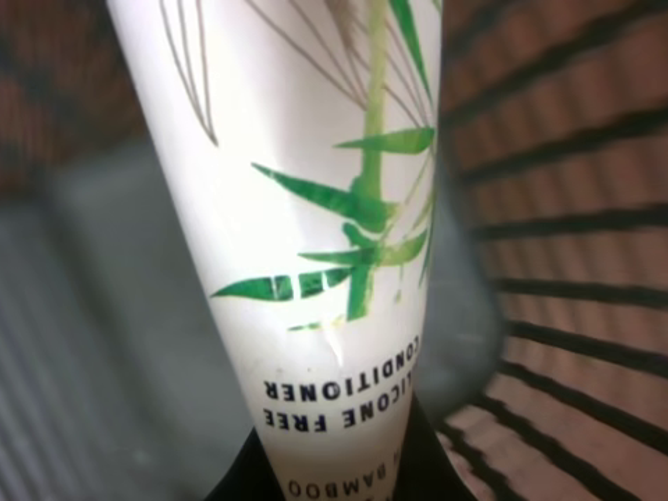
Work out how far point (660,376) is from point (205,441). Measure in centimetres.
Approximately 23.7 cm
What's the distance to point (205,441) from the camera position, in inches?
Approximately 10.5 in
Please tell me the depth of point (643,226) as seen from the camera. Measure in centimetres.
Approximately 17.5 cm
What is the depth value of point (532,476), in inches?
Approximately 8.4 in
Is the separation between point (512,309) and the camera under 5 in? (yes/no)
No
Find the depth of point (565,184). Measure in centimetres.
Approximately 20.2 cm
